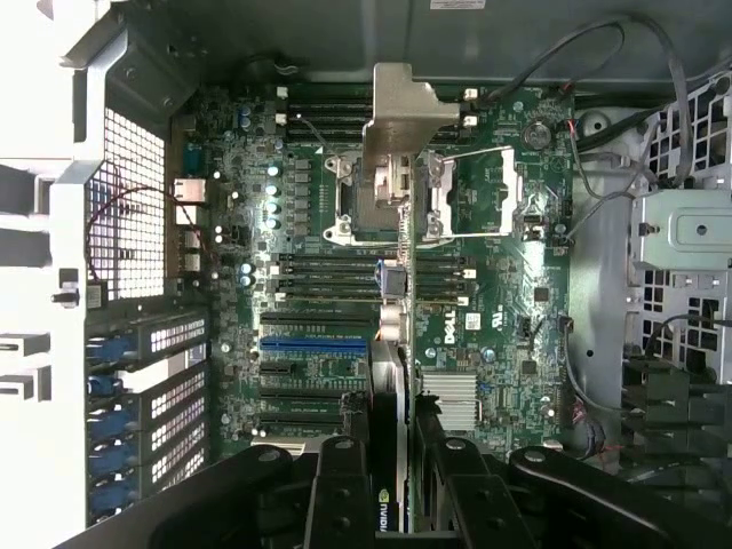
Of the two, the surface at (175, 73) and the surface at (464, 337), the one nearest the camera is the surface at (175, 73).
Of the two, the surface at (93, 405) and the surface at (334, 73), the one nearest the camera is the surface at (93, 405).
Of the two, the surface at (613, 180) and the surface at (523, 22), the one nearest the camera is the surface at (523, 22).
From the look of it, the surface at (111, 431) is 24.7 cm from the camera.
As the crow flies, the surface at (93, 405) to the surface at (613, 180) is 40.1 cm.
